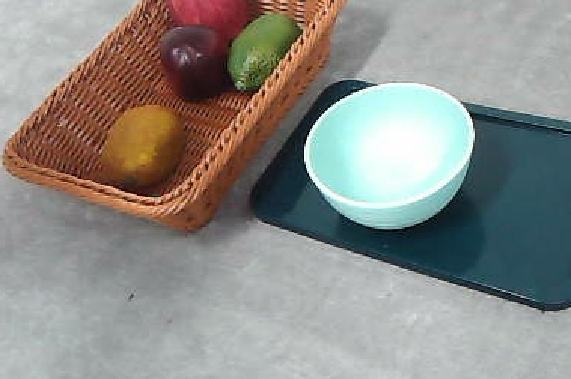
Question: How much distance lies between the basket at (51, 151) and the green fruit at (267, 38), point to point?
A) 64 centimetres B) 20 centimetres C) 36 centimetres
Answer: B

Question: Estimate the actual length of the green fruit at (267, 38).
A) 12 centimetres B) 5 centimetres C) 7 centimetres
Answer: C

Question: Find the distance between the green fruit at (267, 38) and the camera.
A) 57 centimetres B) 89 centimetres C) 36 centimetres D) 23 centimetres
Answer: A

